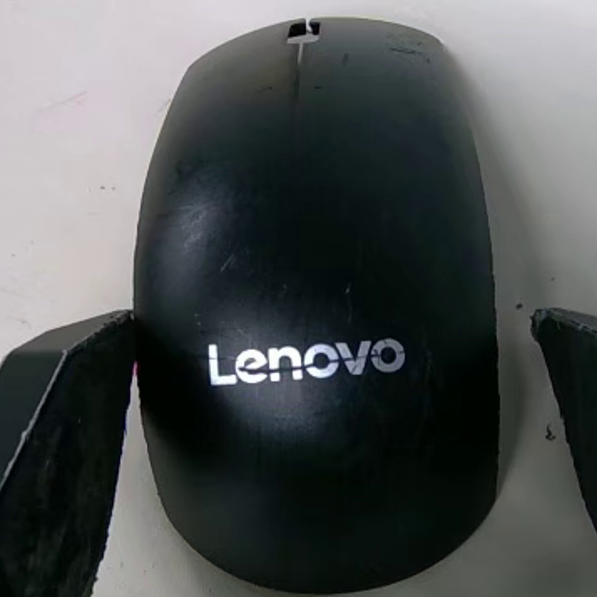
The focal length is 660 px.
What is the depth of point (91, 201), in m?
0.132
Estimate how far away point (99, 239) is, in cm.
12.7
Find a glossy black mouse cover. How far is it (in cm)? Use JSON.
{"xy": [316, 323], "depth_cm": 8.6}
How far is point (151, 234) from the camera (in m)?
0.106
